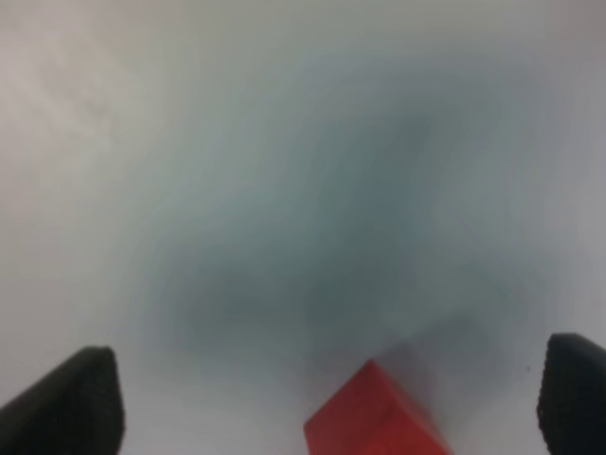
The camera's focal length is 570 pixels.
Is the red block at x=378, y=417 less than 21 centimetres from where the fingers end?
Yep
